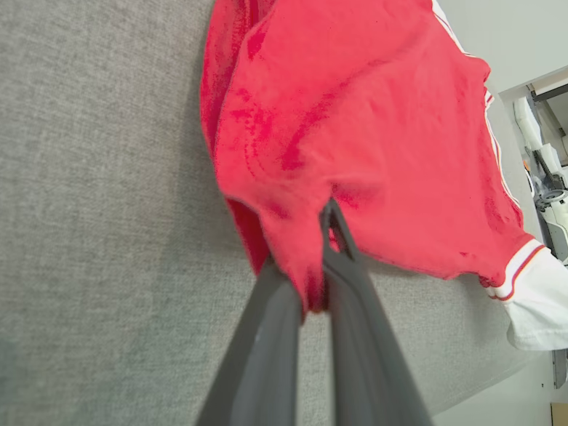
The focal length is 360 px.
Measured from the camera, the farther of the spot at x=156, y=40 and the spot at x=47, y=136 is the spot at x=156, y=40.
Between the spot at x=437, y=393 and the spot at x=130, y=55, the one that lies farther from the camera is the spot at x=437, y=393.
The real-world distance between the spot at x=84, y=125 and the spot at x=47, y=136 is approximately 1.1 centimetres.
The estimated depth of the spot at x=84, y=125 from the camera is 11.4 centimetres.
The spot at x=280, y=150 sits 15.5 centimetres from the camera.
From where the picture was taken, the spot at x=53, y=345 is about 10.5 centimetres away.
